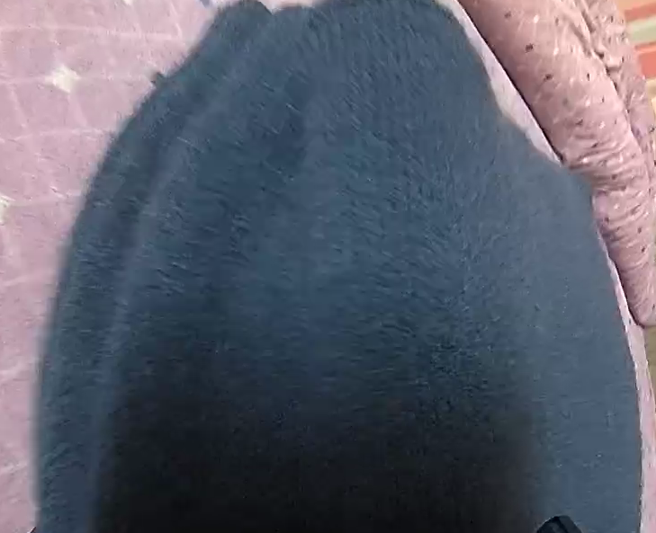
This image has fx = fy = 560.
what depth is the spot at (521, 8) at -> 524 mm.
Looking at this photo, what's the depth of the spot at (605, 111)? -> 670 mm.
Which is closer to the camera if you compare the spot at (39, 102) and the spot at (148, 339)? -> The spot at (148, 339).
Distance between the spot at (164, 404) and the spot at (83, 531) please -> 27 mm.
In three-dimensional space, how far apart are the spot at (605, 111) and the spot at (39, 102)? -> 725 mm.
